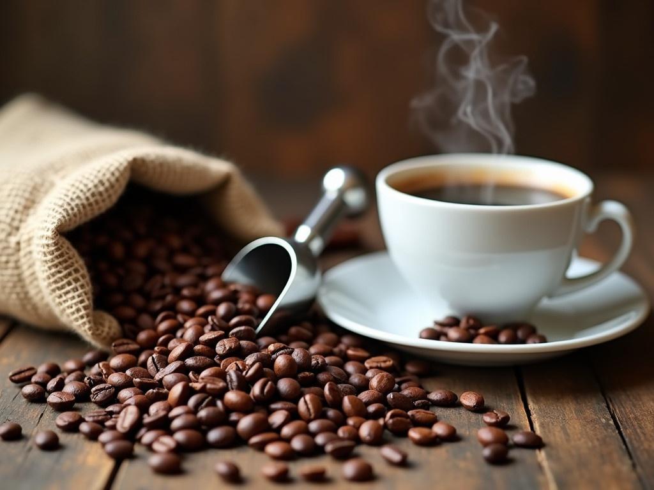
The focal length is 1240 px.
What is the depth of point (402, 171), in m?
0.583
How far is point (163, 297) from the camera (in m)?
0.564
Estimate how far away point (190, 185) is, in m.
0.596
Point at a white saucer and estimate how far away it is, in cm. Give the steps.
Pixel: (406, 314)
Edges: (320, 304), (642, 322)
Span in pixels = sqrt((642 - 320)^2 + (322 - 304)^2) = 323 px
Actual span ≈ 14.8 cm
Distance from the camera = focal length * actual span / span in pixels = 1240 * 14.8 / 323 = 56.8 cm
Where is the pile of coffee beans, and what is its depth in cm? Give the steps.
Pixel: (480, 332)
Edges: (419, 330), (544, 335)
Span in pixels = sqrt((544 - 419)^2 + (335 - 330)^2) = 125 px
Actual span ≈ 5.4 cm
Distance from the camera = focal length * actual span / span in pixels = 1240 * 5.4 / 125 = 53.6 cm
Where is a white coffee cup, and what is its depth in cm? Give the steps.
Pixel: (492, 234)
Edges: (382, 226), (631, 244)
Span in pixels = sqrt((631 - 382)^2 + (244 - 226)^2) = 250 px
Actual span ≈ 11.0 cm
Distance from the camera = focal length * actual span / span in pixels = 1240 * 11.0 / 250 = 54.6 cm
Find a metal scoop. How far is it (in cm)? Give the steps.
Pixel: (298, 250)
Edges: (256, 330), (359, 173)
Span in pixels = sqrt((359 - 256)^2 + (330 - 173)^2) = 188 px
Actual span ≈ 8.8 cm
Distance from the camera = focal length * actual span / span in pixels = 1240 * 8.8 / 188 = 58.0 cm
